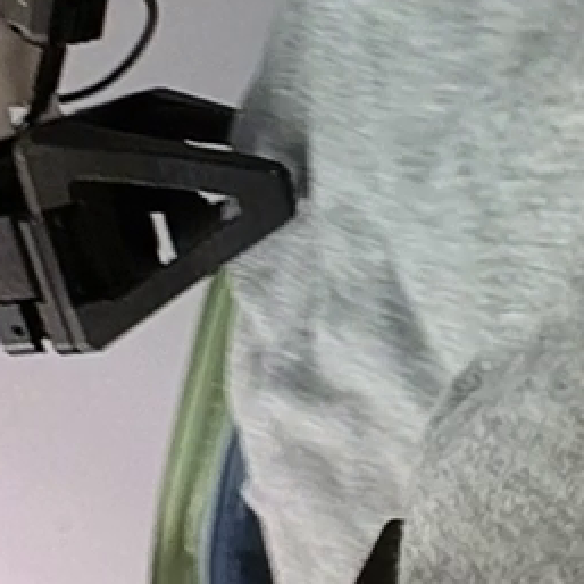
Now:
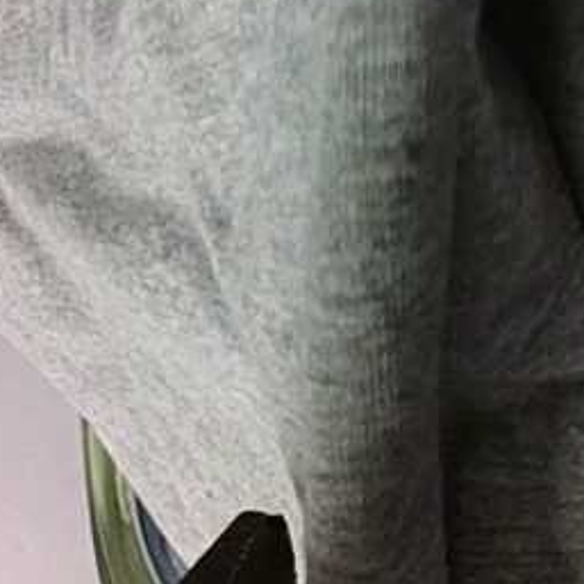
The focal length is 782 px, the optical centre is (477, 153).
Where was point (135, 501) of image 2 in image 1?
[206, 542]
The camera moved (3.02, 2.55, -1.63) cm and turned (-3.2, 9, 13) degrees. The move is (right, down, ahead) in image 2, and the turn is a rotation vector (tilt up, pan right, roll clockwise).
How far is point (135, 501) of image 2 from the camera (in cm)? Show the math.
Same point in image 1: (206, 542)
Lens distortion: too large to triangulate
Depth ≈ 31.8 cm
